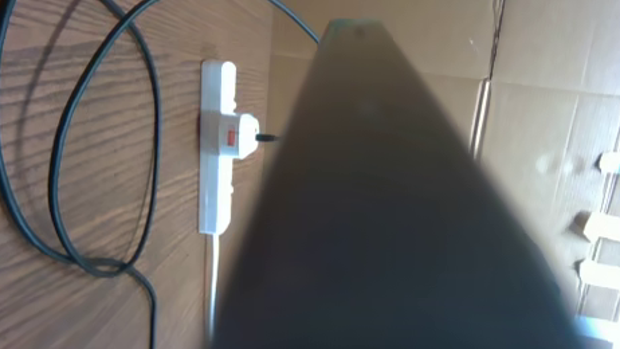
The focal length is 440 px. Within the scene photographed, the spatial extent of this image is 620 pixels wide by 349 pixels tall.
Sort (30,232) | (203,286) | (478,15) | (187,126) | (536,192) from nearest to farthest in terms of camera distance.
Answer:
(30,232), (187,126), (203,286), (478,15), (536,192)

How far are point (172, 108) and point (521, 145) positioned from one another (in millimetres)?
744

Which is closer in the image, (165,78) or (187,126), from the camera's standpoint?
(165,78)

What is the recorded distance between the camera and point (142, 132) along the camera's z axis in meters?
0.376

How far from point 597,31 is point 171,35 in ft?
2.725

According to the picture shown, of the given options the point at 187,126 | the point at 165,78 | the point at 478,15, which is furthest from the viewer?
the point at 478,15

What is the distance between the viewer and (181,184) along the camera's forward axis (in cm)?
47.2

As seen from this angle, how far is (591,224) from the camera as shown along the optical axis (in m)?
0.912

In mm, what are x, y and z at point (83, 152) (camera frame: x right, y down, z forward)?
(-145, -14, 296)

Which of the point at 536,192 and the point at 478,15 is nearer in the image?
the point at 478,15

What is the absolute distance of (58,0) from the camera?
0.261 metres

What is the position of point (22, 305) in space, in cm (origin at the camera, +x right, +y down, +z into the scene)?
(-15.8, 7.3, 25.1)

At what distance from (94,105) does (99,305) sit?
0.477 feet

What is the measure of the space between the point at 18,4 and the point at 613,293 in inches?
45.90

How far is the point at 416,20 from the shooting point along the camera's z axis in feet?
2.838

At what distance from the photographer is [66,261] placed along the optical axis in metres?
0.279

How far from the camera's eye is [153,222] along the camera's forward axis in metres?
0.413

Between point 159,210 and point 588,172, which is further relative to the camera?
point 588,172

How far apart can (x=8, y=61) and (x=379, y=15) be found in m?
0.747

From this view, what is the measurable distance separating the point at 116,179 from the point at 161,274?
137 mm

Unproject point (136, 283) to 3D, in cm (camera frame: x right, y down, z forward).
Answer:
(-14.9, 9.5, 38.8)

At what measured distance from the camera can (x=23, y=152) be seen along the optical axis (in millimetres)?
244

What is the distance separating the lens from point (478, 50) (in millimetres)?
865
